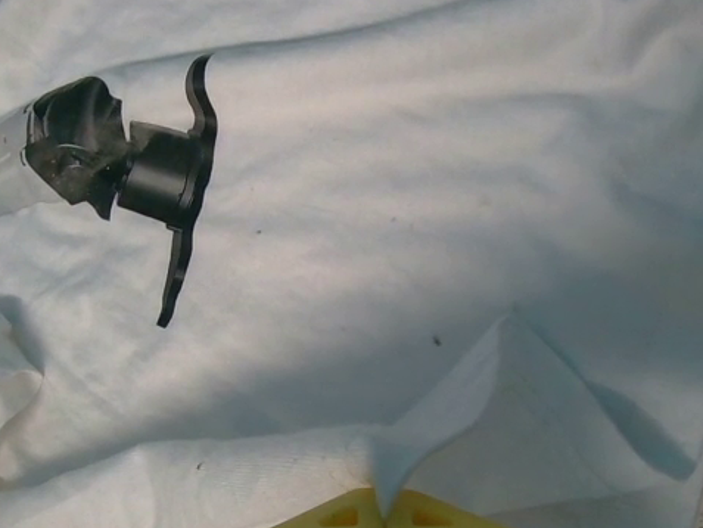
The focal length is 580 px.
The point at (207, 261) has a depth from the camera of 9 in.
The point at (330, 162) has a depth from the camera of 9 in.
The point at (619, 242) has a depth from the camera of 7 in.
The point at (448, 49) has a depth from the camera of 8 in.
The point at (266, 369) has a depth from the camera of 9 in.
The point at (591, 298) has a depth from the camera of 7 in.
